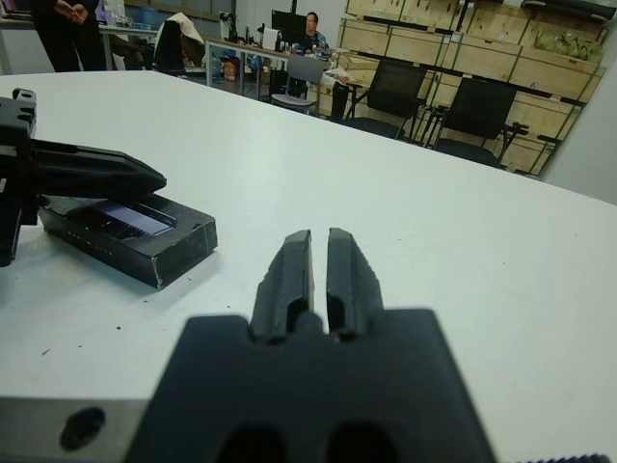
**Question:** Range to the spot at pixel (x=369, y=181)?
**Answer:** Approx. 0.4 m

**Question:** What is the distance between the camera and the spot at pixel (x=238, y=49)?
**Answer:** Approx. 3.1 m

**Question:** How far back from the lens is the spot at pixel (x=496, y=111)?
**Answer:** Approx. 2.1 m

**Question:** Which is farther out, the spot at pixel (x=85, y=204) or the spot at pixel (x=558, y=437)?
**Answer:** The spot at pixel (x=85, y=204)

